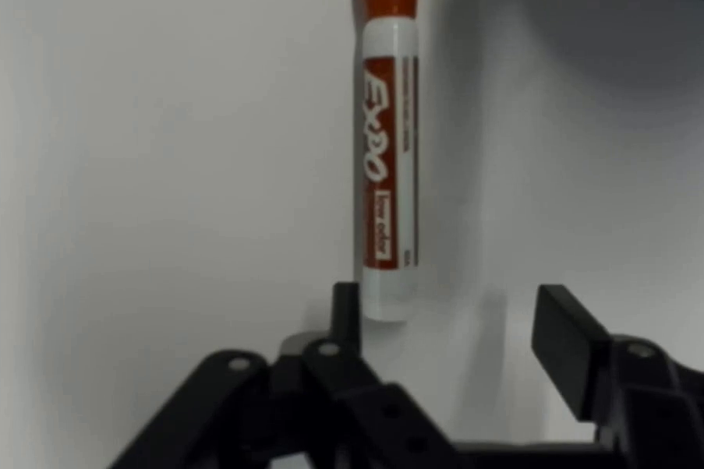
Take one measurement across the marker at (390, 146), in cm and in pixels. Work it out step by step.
Actual size ≈ 1.6 cm
Edge pixels: (364, 146), (417, 146)
Apparent size = 417 - 364 = 53 px
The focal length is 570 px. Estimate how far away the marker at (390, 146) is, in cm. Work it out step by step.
Distance from the camera = focal length * actual size / apparent size = 570 * 1.6 / 53 = 17.2 cm
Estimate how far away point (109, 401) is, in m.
0.218
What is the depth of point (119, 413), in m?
0.219
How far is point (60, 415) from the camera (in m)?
0.221
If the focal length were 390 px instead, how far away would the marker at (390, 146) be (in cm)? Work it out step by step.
Distance from the camera = focal length * actual size / apparent size = 390 * 1.6 / 53 = 11.8 cm
